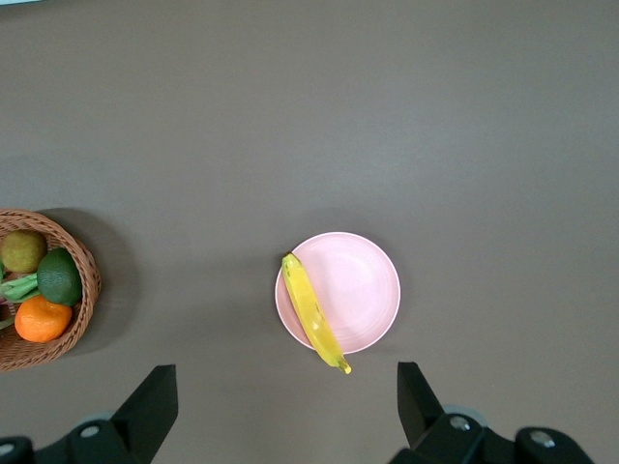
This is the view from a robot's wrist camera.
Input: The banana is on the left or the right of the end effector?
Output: right
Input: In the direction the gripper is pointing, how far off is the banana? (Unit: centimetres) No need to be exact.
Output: 40
